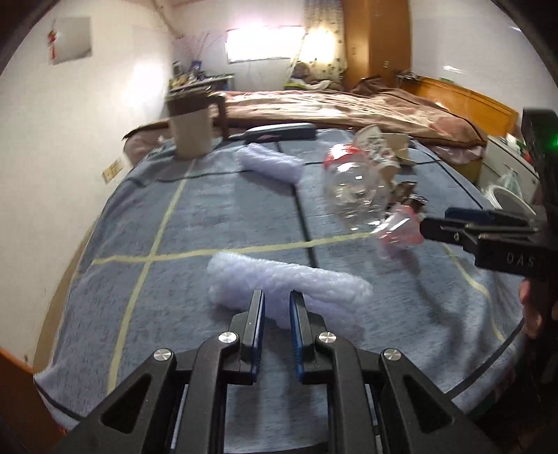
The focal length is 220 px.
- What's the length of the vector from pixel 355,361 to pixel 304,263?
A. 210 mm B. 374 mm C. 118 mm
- C.
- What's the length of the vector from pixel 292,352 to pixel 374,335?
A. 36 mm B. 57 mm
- B.
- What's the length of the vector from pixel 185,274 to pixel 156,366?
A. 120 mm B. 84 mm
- A.
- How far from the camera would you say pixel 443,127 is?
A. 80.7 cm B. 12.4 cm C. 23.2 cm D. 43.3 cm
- A.
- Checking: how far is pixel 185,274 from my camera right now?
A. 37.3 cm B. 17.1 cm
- B.
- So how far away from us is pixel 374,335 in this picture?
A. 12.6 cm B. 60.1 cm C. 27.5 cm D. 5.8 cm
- A.
